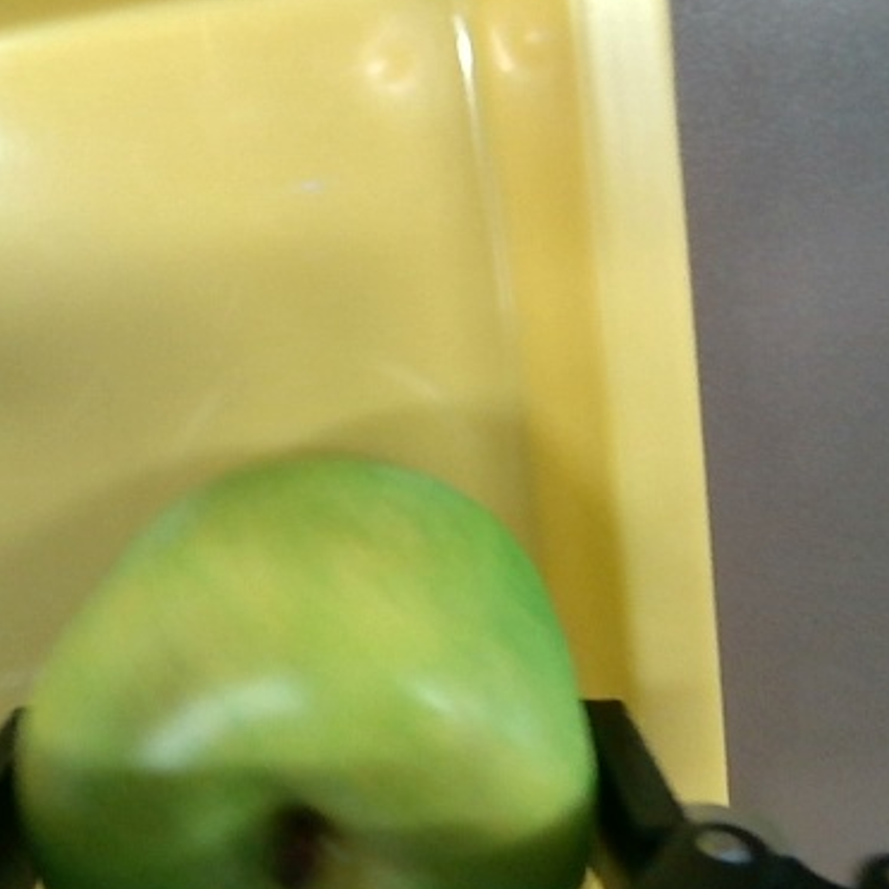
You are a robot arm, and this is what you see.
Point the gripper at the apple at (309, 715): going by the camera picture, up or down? up
